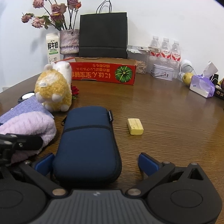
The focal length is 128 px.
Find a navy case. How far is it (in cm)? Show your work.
Position in the image: (88, 143)
Opposite edges: (57, 149), (116, 144)
Apparent size = sqrt((116 - 57)**2 + (149 - 144)**2) = 59 px
Actual size ~ 6.9 cm
Distance = focal length * actual size / apparent size = 128 * 6.9 / 59 = 15.0 cm
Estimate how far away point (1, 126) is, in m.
0.137
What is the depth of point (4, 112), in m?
0.269
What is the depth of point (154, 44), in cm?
55.0
